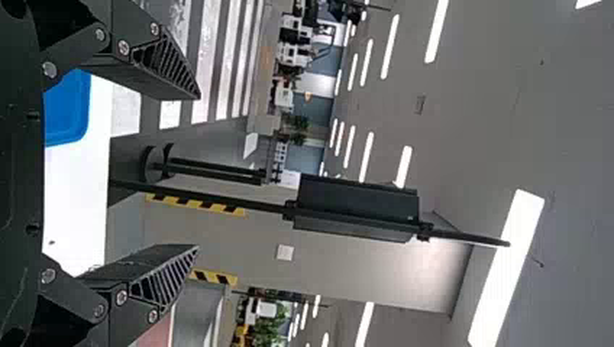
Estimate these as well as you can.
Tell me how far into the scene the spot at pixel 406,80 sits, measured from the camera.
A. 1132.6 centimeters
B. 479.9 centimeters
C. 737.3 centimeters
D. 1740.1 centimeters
B. 479.9 centimeters
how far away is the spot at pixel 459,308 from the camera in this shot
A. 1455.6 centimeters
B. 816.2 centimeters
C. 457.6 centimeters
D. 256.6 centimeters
D. 256.6 centimeters
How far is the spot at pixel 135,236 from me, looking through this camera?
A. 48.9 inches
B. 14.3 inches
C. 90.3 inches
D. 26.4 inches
C. 90.3 inches
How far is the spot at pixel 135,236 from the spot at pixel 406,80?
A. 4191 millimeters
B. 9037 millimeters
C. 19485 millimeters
A. 4191 millimeters
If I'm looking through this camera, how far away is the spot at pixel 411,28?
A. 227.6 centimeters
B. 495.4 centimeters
B. 495.4 centimeters
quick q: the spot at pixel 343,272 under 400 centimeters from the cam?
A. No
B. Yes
B. Yes
